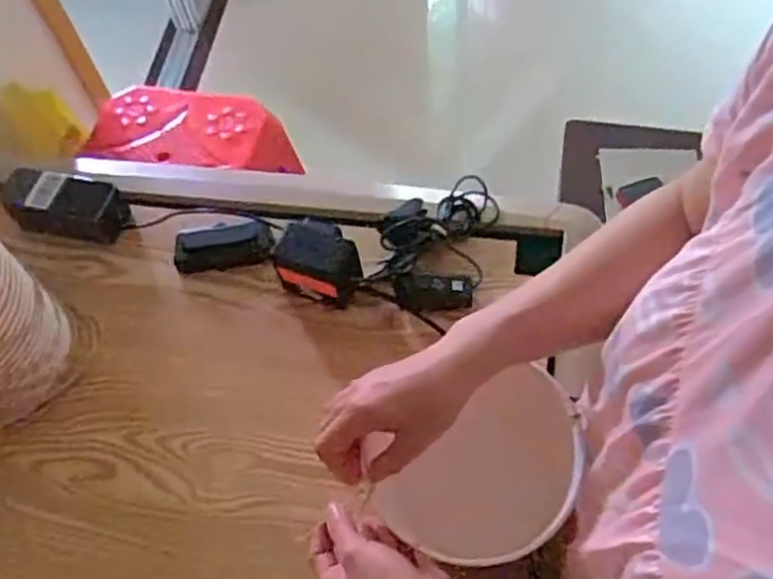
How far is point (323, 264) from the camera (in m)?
0.697
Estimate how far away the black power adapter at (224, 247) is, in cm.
76.7
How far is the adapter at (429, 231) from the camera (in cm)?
75.8
